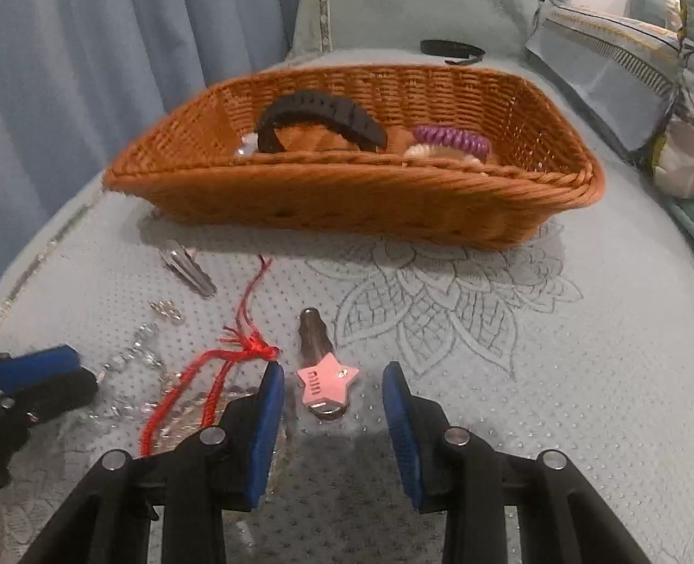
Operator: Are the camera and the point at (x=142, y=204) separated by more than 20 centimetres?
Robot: Yes
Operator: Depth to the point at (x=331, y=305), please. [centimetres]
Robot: 15.7 centimetres
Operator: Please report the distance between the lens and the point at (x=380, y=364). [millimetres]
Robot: 134 millimetres
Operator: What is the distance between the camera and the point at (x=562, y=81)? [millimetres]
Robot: 499 millimetres
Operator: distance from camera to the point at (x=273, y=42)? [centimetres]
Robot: 87.1 centimetres
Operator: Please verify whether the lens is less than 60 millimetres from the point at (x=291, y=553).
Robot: No
